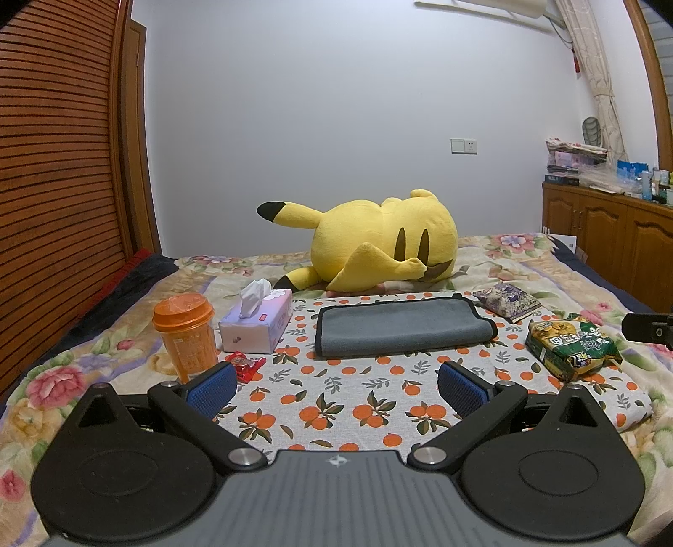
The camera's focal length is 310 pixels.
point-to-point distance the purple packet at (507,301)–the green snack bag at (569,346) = 21 cm
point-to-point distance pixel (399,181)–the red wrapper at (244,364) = 160 cm
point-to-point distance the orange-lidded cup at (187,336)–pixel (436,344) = 37 cm
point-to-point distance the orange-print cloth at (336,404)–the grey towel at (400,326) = 21 cm
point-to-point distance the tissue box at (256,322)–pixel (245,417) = 17 cm
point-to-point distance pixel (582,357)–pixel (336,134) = 171 cm
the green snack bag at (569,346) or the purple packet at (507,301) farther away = The purple packet
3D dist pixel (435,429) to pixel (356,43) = 201 cm
